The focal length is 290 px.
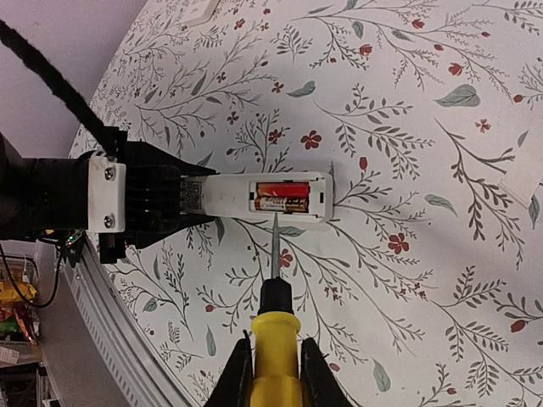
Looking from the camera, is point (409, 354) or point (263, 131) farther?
point (263, 131)

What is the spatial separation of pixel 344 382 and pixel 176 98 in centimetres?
35.4

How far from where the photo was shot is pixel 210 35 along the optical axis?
33.1 centimetres

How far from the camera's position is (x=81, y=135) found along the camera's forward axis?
524 mm

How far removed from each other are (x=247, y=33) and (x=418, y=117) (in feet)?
0.715

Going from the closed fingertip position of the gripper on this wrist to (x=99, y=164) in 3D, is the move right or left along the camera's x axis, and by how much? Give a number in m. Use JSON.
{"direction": "left", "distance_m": 0.099}

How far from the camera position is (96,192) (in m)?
0.146

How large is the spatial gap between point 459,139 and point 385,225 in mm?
79

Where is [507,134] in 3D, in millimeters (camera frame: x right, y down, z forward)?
(157, -45, 146)

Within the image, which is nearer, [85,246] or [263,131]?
[263,131]

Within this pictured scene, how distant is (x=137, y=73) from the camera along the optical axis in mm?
424

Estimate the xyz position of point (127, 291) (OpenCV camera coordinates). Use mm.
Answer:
(-186, 114, 328)

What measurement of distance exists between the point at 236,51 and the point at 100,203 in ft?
0.775

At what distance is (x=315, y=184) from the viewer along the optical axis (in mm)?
194

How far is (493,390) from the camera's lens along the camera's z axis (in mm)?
121

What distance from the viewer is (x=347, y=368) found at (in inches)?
7.03

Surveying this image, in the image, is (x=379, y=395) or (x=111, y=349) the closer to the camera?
(x=379, y=395)

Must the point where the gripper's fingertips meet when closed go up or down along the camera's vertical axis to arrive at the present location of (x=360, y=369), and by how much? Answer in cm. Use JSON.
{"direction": "down", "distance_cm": 6.5}

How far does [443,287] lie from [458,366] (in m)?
0.056

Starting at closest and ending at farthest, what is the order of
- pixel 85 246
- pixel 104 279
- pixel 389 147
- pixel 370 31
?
1. pixel 389 147
2. pixel 370 31
3. pixel 104 279
4. pixel 85 246

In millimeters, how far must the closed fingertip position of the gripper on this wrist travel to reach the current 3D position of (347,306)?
109

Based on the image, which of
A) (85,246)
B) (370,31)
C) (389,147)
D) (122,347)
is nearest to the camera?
(389,147)

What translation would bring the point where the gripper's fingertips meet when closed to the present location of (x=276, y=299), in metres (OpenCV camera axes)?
(0.000, -0.016, 0.009)

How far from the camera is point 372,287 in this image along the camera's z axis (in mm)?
182

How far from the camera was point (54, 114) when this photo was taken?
1.707ft

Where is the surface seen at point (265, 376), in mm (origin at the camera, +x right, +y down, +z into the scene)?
(-2, 47, 69)

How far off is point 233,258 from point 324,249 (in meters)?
0.084
